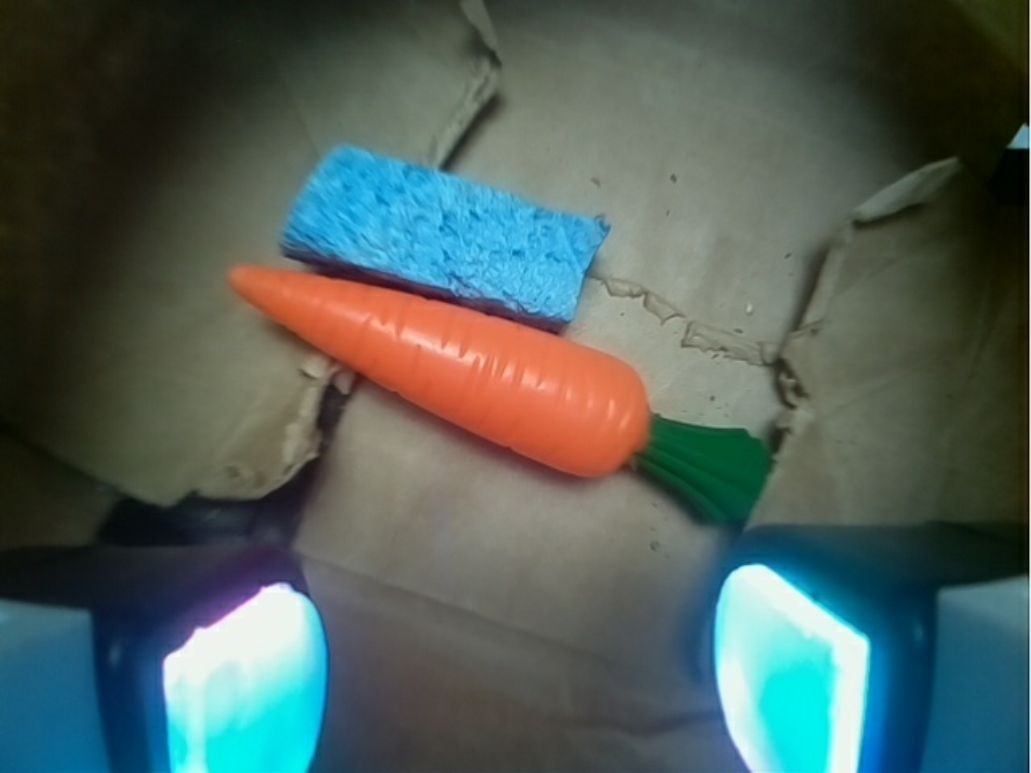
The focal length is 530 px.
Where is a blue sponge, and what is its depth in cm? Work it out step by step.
Position in the image: (427, 232)
Endpoints: (298, 197), (583, 277)
Span in the image = sqrt((583 - 298)**2 + (277 - 197)**2) = 296 px
Real span ~ 6.4 cm
Distance from the camera = focal length * real span / span in the image = 530 * 6.4 / 296 = 11.5 cm
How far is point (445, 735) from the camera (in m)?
0.124
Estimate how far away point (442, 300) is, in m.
0.117
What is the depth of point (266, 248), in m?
0.138
